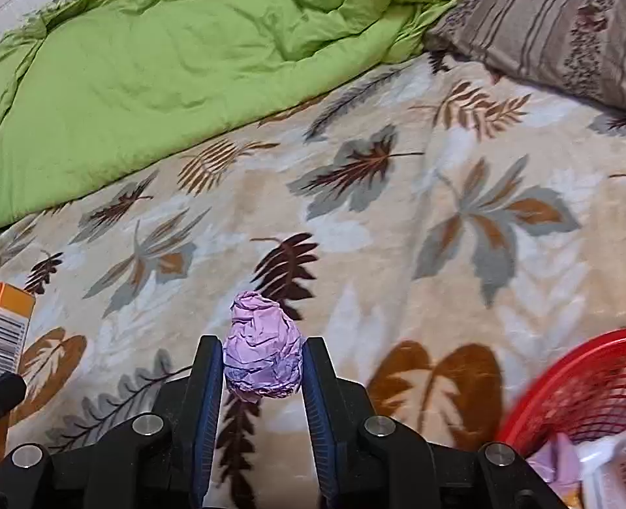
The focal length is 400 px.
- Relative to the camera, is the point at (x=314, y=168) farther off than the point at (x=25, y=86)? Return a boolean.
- False
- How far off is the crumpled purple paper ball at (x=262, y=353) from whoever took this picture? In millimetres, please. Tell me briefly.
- Around 119 mm.
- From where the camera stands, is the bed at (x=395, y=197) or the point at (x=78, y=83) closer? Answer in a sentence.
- It's the bed at (x=395, y=197).
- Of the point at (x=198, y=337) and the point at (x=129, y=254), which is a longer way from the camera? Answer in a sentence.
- I'd go with the point at (x=129, y=254).
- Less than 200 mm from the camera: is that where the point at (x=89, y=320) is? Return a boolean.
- False
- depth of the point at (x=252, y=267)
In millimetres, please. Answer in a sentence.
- The depth is 362 mm.
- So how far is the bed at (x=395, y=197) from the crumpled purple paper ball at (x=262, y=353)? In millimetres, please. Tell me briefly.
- Best guess: 291 mm.
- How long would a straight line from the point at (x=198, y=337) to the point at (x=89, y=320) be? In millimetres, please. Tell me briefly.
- Approximately 158 mm.
